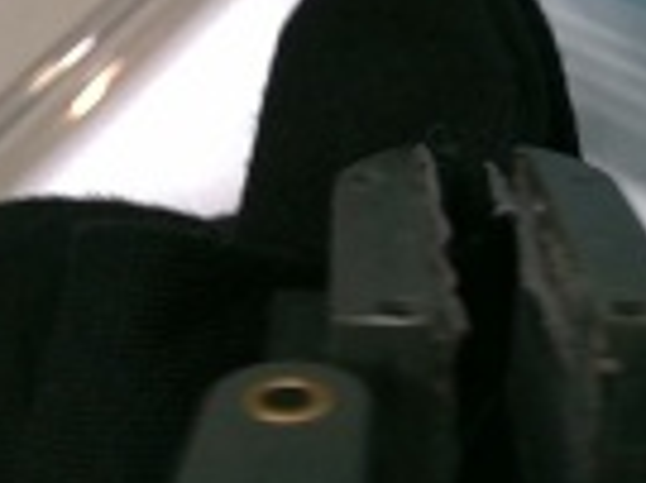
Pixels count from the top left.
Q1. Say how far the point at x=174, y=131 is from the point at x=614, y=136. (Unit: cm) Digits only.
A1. 6.7

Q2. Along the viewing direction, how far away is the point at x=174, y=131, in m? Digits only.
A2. 0.163

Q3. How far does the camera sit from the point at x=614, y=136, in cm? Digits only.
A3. 14.4

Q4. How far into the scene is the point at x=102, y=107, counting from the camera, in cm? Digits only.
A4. 16.9

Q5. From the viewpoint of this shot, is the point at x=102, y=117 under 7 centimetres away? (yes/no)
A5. no

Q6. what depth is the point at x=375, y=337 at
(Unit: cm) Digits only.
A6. 7.3

